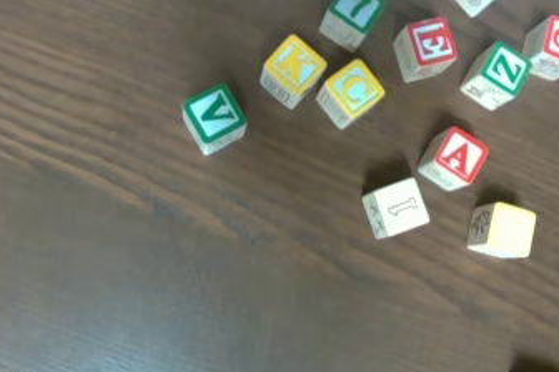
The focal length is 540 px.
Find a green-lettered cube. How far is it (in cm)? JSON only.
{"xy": [213, 115], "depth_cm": 33.1}
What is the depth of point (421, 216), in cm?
34.2
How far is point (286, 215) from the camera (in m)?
0.361
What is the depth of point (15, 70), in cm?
34.7
